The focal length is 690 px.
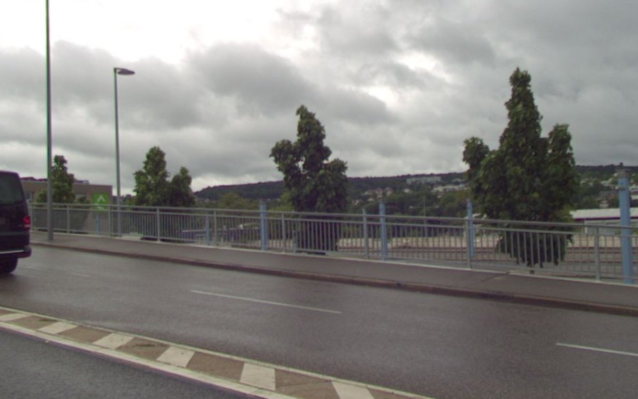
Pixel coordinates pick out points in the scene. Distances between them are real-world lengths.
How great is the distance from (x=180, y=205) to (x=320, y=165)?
19.9 feet

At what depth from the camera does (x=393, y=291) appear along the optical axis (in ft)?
39.6

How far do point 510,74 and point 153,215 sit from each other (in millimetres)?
11649

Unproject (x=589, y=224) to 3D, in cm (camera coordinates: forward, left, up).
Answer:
(1271, -486, -43)

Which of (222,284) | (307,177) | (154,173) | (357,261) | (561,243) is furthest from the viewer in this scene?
(154,173)

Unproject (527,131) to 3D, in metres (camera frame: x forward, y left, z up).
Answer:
(14.26, -4.23, 1.35)

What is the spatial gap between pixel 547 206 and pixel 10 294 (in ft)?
33.5

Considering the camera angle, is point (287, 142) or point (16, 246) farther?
point (287, 142)

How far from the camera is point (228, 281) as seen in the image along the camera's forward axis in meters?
12.8

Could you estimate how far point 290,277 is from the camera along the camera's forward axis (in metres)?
14.0

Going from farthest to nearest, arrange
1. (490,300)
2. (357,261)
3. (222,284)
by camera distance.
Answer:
(357,261) > (222,284) > (490,300)

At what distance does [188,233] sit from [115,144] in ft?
21.1

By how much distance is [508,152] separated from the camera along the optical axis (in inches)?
566

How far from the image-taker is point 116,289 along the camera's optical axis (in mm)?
11236

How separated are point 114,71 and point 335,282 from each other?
14.7m

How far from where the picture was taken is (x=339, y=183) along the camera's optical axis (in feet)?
57.8

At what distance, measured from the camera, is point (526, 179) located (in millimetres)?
13915

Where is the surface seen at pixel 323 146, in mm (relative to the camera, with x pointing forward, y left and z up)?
(18013, -117, 1354)

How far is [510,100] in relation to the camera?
14575 millimetres

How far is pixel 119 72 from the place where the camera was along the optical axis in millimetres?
24506

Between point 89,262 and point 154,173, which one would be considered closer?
point 89,262

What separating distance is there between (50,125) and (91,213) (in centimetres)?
309

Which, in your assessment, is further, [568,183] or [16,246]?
[568,183]
